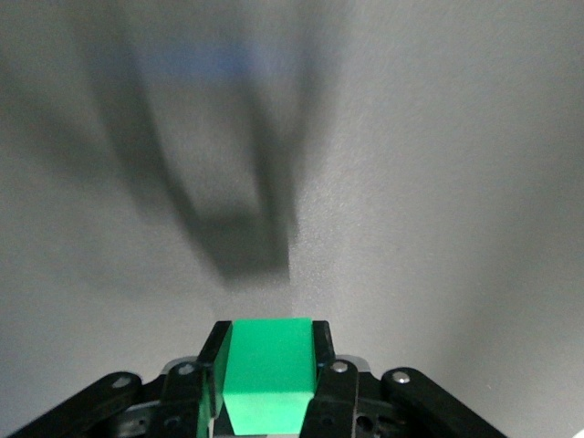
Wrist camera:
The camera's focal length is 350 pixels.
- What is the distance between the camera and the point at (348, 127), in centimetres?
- 13.8 cm
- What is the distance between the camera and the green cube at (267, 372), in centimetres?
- 12.6 cm
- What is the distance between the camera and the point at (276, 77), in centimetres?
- 12.4 cm
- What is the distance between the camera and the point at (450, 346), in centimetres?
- 24.3 cm
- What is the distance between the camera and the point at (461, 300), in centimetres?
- 21.3 cm
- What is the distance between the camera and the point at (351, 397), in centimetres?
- 9.6 cm
